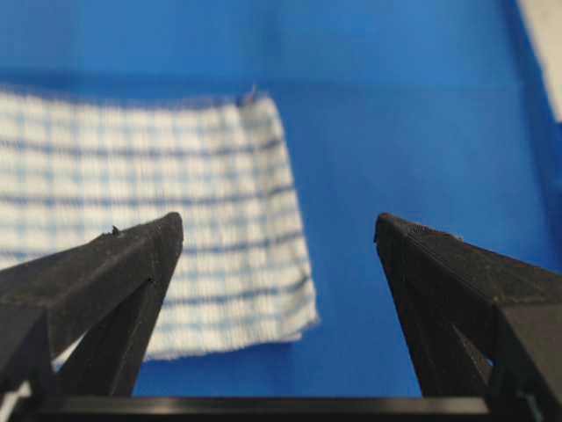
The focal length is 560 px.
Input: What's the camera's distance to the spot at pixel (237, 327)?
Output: 271 mm
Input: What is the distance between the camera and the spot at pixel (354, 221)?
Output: 310 mm
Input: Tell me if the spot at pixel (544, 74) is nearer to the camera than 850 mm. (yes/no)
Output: yes
